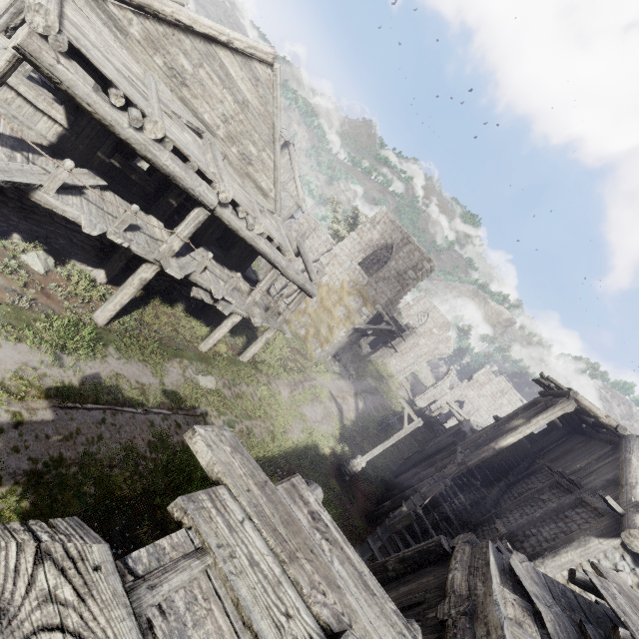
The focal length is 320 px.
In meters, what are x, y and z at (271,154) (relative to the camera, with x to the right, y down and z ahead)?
(-1.75, -5.98, 11.56)

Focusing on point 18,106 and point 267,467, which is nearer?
point 18,106

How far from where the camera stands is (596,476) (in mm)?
11219

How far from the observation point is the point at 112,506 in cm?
650

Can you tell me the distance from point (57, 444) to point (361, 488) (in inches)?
566

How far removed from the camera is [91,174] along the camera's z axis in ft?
27.5

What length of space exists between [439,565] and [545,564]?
4345mm

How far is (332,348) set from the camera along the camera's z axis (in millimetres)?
26109

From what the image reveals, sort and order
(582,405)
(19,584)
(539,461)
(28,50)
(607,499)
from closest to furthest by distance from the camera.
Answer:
(19,584)
(28,50)
(607,499)
(582,405)
(539,461)

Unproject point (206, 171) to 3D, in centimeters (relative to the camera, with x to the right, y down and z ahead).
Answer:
(-302, -395, 852)

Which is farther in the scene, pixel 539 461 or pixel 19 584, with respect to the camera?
pixel 539 461

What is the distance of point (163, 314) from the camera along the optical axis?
1276 cm

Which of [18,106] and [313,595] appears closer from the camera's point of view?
[313,595]

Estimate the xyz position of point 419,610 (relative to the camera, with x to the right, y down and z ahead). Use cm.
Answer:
(159, 462, 507)

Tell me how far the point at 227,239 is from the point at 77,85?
9253 millimetres

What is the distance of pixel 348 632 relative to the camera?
1989 millimetres

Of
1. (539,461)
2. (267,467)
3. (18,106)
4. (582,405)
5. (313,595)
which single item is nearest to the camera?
(313,595)

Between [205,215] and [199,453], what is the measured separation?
797 centimetres

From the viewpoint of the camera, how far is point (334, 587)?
2348 mm

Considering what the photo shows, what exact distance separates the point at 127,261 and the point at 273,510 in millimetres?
10787

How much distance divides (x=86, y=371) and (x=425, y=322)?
42.8 m

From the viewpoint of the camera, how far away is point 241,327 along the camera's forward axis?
17.5 m

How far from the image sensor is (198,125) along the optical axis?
9.16m
